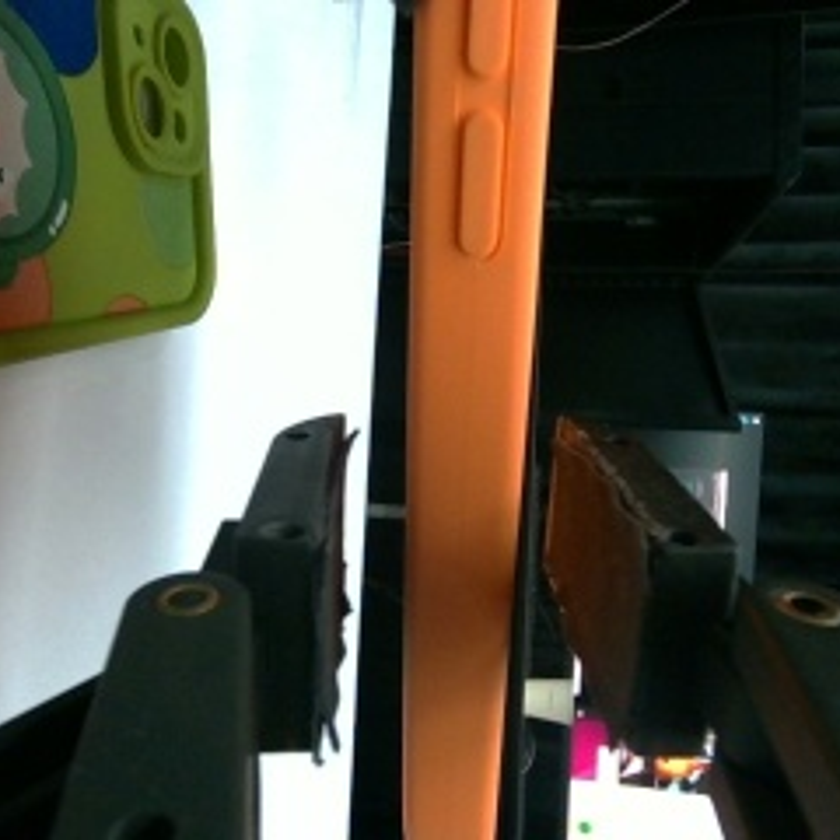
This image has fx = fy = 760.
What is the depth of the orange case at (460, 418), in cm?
9.3
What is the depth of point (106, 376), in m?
0.172
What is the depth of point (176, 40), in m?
0.172
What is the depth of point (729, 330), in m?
1.732
